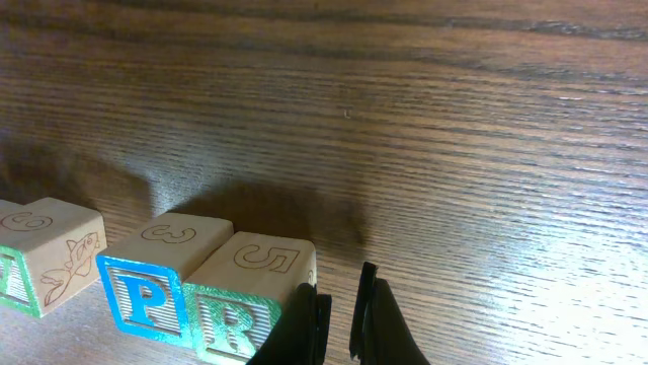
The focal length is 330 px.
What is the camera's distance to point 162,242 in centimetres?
10.5

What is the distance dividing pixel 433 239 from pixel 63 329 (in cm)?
19.9

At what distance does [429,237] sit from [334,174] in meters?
0.034

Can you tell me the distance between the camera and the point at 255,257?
0.334ft

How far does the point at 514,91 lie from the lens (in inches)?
3.16

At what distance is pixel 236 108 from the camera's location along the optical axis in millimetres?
102

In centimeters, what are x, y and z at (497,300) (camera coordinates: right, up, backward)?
(5.4, -3.7, -10.0)

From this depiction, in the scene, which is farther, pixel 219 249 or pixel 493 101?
pixel 219 249

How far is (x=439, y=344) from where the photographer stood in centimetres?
11.2

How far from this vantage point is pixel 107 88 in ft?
0.370

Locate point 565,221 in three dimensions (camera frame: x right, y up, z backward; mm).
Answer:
(65, -11, -87)

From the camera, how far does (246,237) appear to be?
0.115 metres

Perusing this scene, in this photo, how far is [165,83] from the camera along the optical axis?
0.347 ft

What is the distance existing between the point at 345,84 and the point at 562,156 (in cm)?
5.8

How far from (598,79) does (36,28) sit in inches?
6.64

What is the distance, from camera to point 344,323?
12.0 centimetres

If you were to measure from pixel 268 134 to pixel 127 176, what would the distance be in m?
0.063

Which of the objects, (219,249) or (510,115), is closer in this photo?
(510,115)

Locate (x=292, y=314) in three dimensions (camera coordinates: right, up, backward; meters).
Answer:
(-0.006, -0.028, -0.070)

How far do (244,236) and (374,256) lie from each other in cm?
4.5
